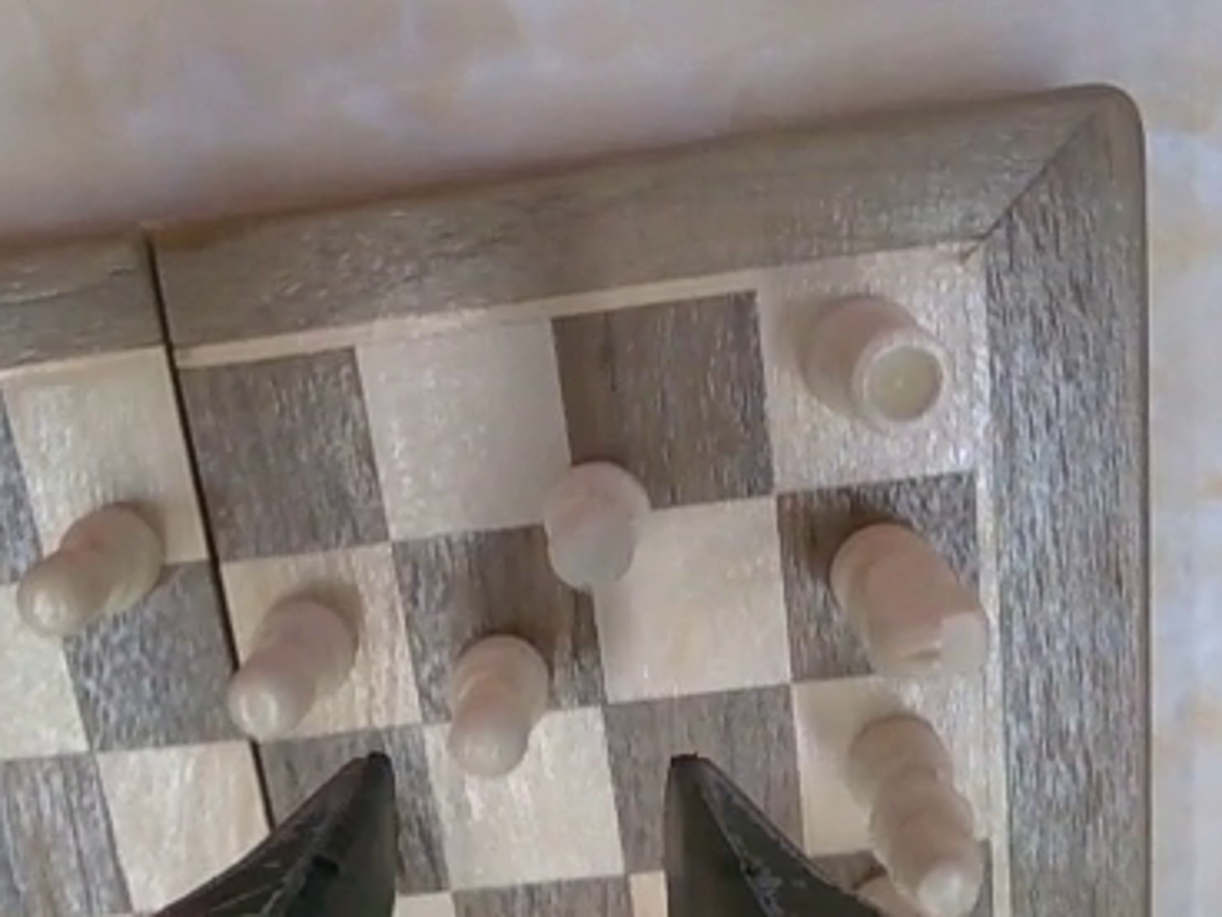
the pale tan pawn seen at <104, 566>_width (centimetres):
1.3
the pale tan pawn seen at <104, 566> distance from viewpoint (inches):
7.5
